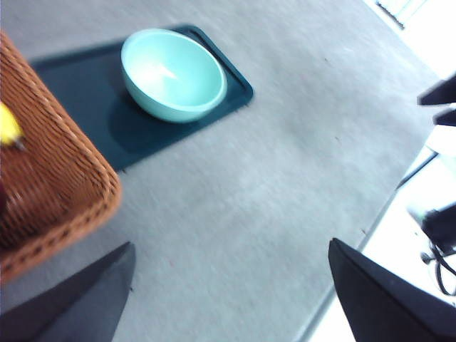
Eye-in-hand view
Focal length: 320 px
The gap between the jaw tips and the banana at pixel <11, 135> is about 24.9 centimeters.
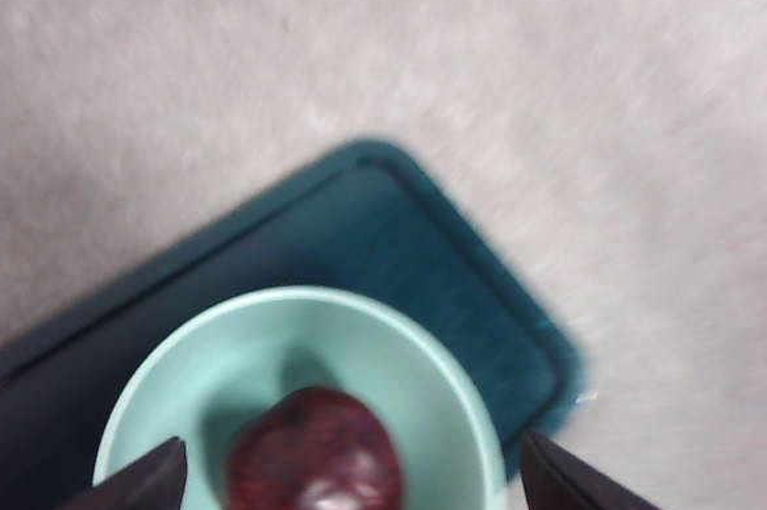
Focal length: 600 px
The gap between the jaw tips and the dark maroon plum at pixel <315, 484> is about 6.4 centimeters.
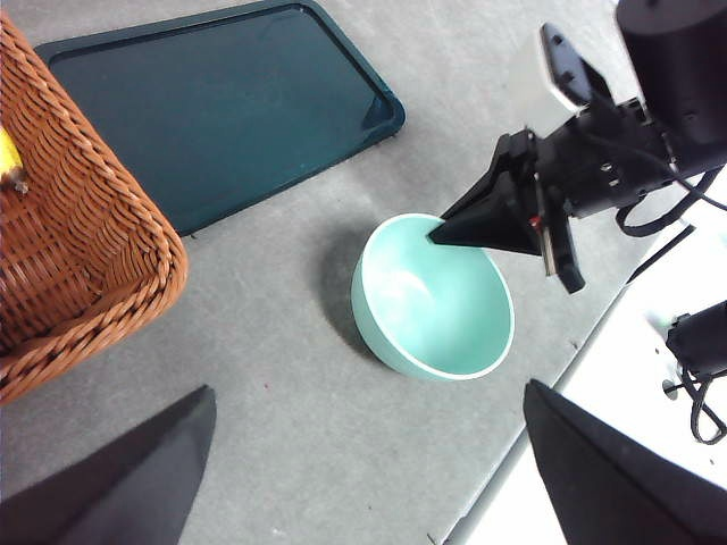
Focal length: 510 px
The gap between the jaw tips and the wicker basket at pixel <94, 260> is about 23.1 centimeters.
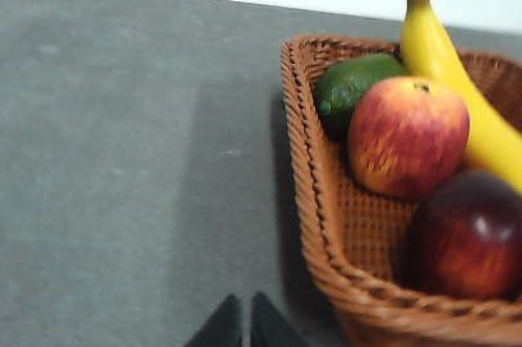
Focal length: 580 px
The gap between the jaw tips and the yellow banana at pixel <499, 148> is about 28.4 centimeters.
